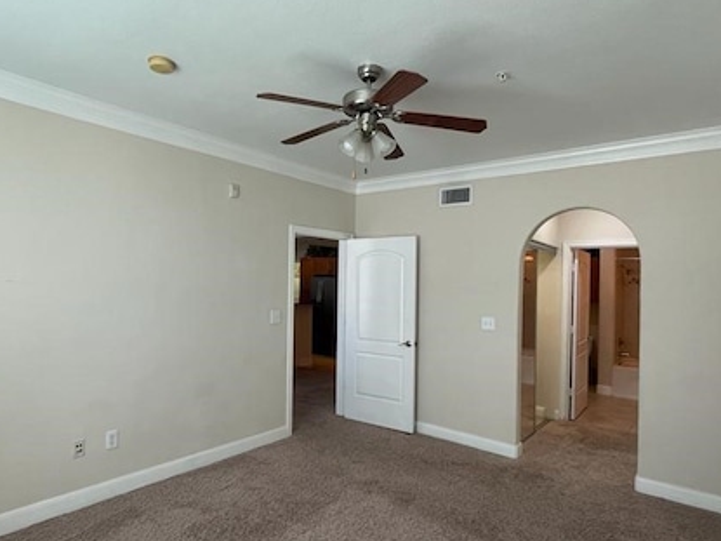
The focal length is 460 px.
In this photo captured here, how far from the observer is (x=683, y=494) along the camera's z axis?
11.1 feet

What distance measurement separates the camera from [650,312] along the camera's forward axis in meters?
3.58

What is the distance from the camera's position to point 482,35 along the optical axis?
218 cm

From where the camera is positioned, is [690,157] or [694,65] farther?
[690,157]

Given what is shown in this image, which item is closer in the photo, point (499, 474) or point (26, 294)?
point (26, 294)

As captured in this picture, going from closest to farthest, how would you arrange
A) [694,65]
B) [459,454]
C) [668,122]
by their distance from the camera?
[694,65]
[668,122]
[459,454]

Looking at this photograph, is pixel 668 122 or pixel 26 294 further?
pixel 668 122

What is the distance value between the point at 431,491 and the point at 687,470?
71.7 inches

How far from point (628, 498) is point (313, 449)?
246 centimetres

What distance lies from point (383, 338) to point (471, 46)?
125 inches

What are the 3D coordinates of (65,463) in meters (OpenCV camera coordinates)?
(-1.90, 1.24, 2.86)

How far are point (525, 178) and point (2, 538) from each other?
4552 mm

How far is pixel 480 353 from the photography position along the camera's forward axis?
439 centimetres

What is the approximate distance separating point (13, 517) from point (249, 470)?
5.09ft

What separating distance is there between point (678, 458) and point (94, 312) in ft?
13.9

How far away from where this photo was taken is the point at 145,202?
3324mm

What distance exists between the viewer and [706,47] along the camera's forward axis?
7.55ft

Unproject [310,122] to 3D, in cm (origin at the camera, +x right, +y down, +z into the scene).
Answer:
(-37, -104, 330)

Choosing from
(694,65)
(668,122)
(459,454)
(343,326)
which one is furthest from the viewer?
(343,326)

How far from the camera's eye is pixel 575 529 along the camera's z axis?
2929 mm

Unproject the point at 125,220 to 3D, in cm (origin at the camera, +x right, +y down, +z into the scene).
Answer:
(-166, -35, 320)

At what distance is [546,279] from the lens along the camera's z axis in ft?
17.8

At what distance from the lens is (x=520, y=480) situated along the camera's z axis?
3645 millimetres
